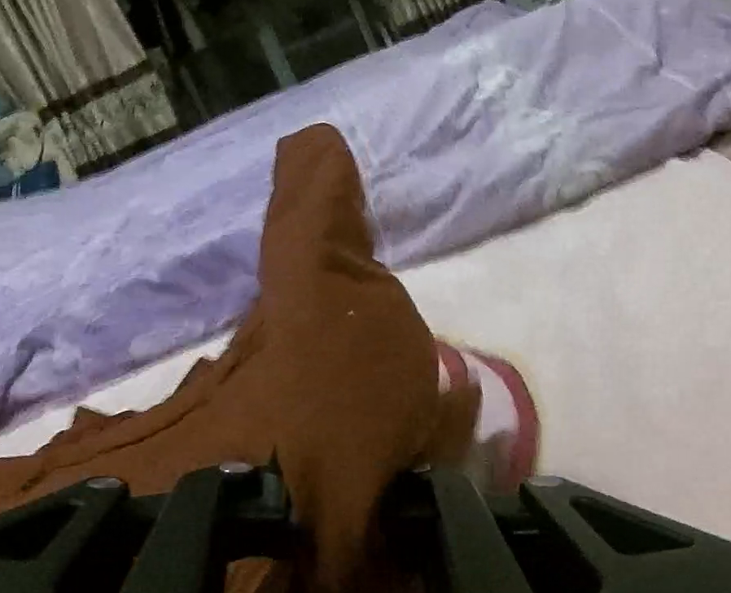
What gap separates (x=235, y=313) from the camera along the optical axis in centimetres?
62.7

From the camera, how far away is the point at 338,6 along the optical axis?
10.331ft

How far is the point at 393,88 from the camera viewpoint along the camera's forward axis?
2.625 ft

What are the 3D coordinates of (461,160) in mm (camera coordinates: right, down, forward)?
(98, -137, 601)

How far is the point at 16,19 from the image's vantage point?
2.117 meters

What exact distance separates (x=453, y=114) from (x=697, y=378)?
47.3 centimetres

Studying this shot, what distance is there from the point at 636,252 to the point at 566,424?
0.177 m

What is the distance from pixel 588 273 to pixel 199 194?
55.6cm

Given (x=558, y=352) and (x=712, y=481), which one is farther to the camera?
(x=558, y=352)

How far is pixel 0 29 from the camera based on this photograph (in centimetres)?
211.1

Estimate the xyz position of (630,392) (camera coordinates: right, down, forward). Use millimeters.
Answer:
(159, 57, 337)

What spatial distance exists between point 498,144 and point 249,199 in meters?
0.323

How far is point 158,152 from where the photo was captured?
70.84 inches

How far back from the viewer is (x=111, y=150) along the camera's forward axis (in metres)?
2.319

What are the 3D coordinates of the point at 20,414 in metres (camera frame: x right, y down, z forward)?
(-0.419, 0.145, 0.648)

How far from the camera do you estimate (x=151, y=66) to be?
7.529 ft

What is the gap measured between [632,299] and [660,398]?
10.0 cm

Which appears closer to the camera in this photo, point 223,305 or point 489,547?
point 489,547

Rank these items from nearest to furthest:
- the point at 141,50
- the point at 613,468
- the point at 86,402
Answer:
the point at 613,468 → the point at 86,402 → the point at 141,50

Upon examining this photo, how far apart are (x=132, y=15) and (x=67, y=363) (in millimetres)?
2791

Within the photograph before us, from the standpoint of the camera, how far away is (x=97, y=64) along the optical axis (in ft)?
7.287

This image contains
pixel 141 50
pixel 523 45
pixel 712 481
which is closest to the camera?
pixel 712 481

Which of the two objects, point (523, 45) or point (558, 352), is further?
point (523, 45)
